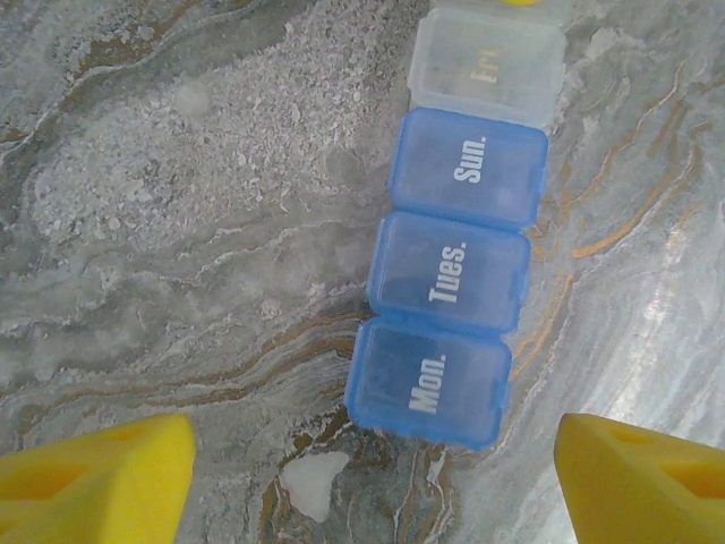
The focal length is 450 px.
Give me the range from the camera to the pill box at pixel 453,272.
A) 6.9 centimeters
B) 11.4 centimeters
B

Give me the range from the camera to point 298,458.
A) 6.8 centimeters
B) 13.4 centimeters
B

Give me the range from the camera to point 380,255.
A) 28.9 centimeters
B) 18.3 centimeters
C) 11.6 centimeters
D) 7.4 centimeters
C

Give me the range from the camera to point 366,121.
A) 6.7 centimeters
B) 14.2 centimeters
B

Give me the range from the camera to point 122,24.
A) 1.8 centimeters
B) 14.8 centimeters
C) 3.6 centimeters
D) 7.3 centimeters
B

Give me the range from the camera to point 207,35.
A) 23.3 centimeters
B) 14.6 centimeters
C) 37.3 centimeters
B

